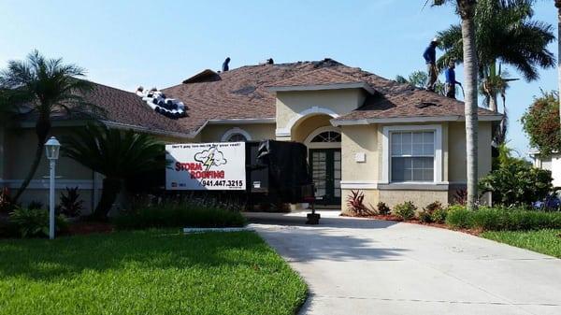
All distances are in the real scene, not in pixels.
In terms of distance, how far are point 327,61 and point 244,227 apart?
1257 cm

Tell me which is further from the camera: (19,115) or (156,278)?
(19,115)

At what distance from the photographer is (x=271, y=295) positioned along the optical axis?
6398mm

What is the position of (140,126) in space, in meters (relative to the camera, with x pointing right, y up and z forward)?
(-4.64, 1.02, 17.78)

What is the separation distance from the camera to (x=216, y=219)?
13.0m

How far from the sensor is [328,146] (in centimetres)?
2098

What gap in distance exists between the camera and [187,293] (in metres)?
6.39

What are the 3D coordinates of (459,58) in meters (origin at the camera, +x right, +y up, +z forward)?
(10.45, 5.78, 31.23)

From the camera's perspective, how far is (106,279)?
7082 millimetres

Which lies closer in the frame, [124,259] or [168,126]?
[124,259]

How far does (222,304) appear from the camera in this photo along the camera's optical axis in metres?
6.00

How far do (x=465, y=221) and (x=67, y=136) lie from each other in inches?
434

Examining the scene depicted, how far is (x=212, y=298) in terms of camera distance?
6.20m

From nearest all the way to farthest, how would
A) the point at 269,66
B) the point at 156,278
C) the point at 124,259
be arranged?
1. the point at 156,278
2. the point at 124,259
3. the point at 269,66

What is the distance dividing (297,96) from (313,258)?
10.8m

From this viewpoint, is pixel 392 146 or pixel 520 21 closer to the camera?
pixel 392 146

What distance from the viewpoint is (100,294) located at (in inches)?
247

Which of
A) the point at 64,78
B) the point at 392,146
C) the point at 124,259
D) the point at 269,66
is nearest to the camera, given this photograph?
the point at 124,259

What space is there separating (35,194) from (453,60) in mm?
24157

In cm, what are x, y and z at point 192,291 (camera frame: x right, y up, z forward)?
(-107, -162, 648)

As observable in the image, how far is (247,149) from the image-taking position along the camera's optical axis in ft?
48.7

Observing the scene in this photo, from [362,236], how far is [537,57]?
873 inches

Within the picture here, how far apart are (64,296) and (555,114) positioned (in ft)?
104
